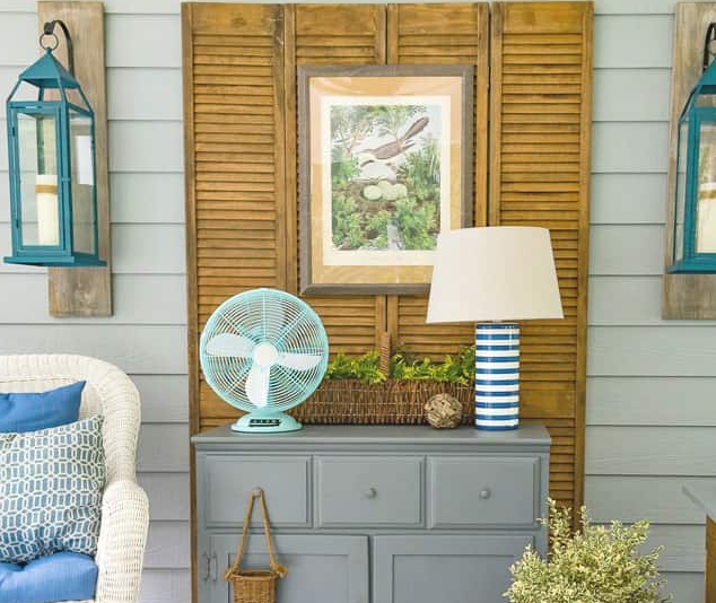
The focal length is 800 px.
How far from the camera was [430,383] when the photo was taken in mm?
2531

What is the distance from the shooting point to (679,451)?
2630 mm

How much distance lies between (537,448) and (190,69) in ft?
5.34

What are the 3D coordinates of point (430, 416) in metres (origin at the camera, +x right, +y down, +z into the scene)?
(0.22, 0.35, 2.40)

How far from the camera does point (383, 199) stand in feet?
8.73

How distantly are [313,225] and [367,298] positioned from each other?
0.99 feet

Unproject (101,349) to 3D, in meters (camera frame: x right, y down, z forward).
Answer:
(-0.87, 0.16, 2.73)

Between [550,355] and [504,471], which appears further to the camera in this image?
[550,355]

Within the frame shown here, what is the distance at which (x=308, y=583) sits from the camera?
7.39 ft

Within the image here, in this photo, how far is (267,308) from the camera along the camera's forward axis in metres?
2.41

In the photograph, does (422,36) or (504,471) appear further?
(422,36)

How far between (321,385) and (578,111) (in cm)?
122

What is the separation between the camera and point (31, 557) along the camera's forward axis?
2106 mm

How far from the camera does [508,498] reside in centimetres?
222

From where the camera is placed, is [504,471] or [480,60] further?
[480,60]

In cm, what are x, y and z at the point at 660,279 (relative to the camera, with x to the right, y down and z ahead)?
(100, -7, 263)

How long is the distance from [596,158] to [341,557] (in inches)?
59.0

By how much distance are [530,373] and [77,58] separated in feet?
5.94

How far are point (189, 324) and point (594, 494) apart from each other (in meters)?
1.46

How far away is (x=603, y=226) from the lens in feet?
8.64

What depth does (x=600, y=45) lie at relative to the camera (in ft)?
8.57
